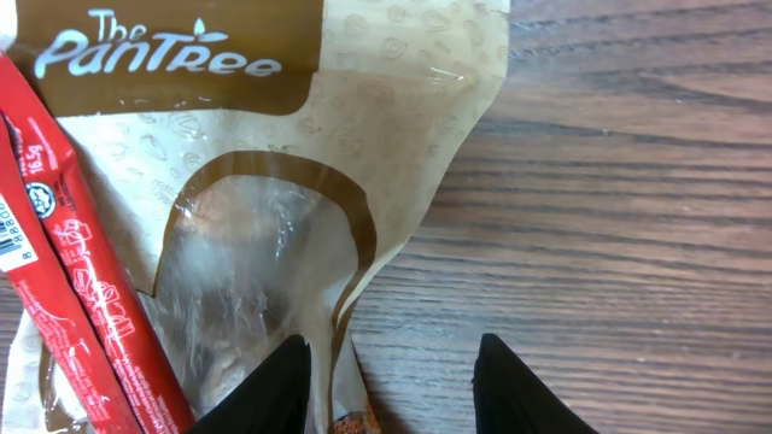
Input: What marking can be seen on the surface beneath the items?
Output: Dark wood grain streaks
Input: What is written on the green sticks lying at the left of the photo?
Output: The stick-shaped packs at the left are red, not green, and some of their printing is too hard to read.
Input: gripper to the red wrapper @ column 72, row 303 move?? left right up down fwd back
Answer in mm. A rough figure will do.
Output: Left by 74 millimetres, up by 13 millimetres, forward by 4 millimetres
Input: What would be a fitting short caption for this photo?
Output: Snack packaging on a wooden surface
